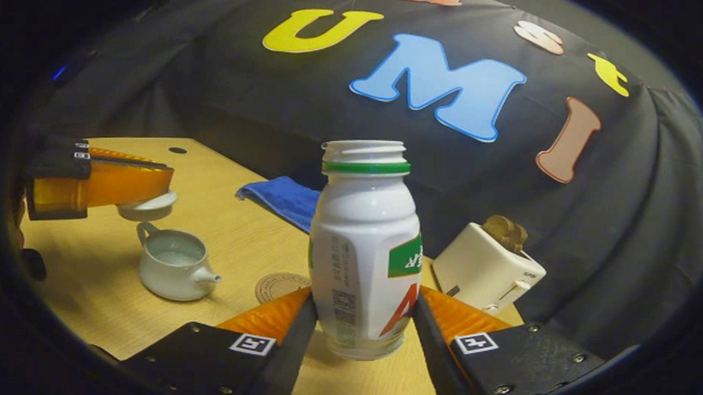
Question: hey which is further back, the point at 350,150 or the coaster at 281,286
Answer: the coaster at 281,286

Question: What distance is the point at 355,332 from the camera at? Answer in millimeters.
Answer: around 107 millimeters

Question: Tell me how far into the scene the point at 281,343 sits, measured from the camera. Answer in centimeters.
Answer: around 7.5 centimeters

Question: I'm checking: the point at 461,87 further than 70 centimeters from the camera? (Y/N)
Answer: N

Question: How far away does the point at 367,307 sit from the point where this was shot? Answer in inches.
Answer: around 3.9 inches

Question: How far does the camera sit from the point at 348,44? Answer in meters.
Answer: around 0.456 meters

